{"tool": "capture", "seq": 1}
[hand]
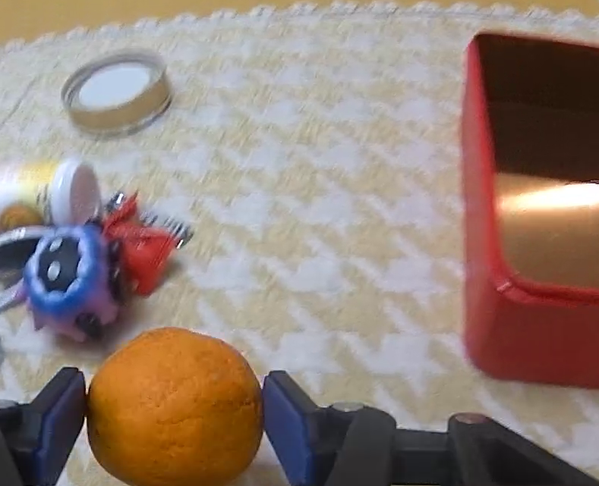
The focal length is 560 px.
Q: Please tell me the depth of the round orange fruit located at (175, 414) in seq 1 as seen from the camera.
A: about 12.3 centimetres
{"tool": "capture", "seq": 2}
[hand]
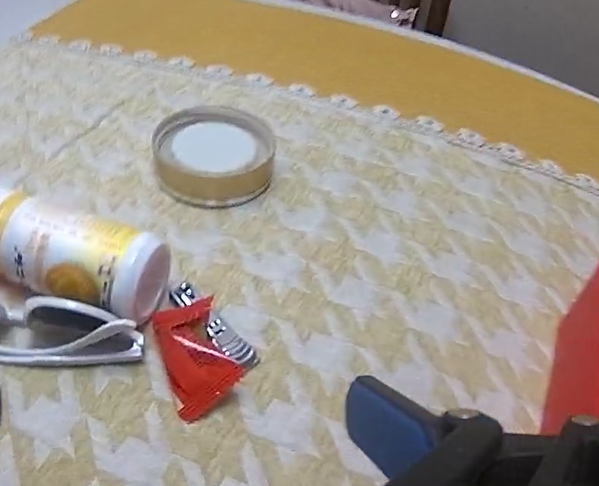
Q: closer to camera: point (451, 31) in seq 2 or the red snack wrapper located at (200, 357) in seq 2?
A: the red snack wrapper located at (200, 357) in seq 2
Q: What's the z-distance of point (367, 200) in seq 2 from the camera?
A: about 35.7 centimetres
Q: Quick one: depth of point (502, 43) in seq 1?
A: about 30.2 centimetres
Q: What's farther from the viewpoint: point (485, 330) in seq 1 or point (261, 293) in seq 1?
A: point (261, 293) in seq 1
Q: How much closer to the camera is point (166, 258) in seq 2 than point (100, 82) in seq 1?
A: 11.4 centimetres
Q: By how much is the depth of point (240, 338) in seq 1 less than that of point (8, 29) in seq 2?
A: 23.8 centimetres
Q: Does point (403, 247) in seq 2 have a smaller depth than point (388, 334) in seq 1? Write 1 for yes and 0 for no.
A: 0
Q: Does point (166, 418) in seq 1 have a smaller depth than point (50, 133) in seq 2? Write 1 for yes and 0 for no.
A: 1
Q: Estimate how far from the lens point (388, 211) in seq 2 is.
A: about 35.2 centimetres
